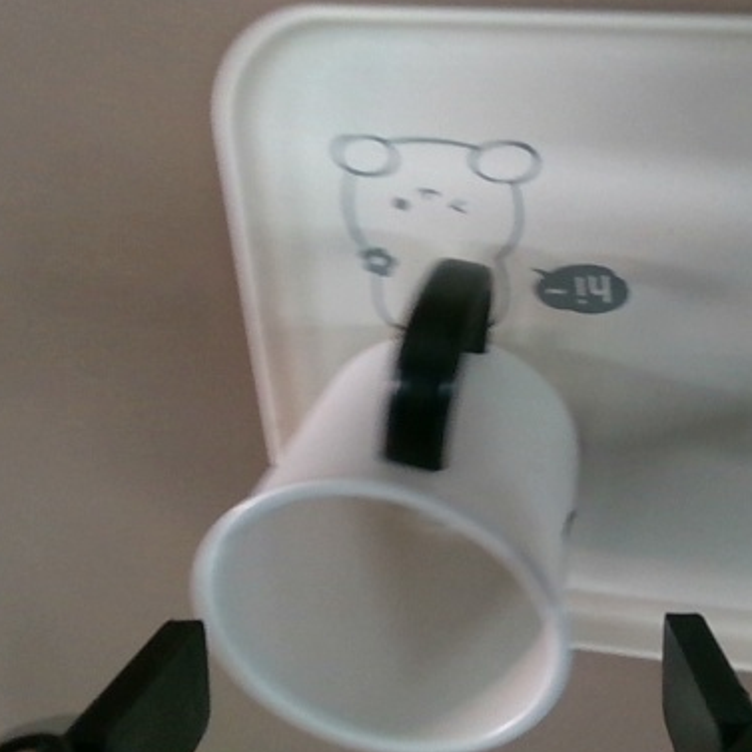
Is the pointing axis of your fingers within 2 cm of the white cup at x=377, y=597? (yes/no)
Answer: no
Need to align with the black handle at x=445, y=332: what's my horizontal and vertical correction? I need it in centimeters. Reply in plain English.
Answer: The sideways and vertical offset from the gripper's axis to the black handle at x=445, y=332 is 0.0 cm to the right and 6.3 cm up.
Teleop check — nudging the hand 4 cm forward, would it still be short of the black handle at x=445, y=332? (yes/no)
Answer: no
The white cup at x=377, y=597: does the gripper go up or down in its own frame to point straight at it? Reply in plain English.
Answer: In the gripper's frame, pointing straight at the white cup at x=377, y=597 requires the gripper to move down.
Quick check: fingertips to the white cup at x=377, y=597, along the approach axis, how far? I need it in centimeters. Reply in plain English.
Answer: The axial distance from the jaws to the white cup at x=377, y=597 is 7.7 cm.
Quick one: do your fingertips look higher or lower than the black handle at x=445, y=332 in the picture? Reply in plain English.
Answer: The fingertips are lower in the picture.
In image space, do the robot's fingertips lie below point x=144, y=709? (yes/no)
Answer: No.
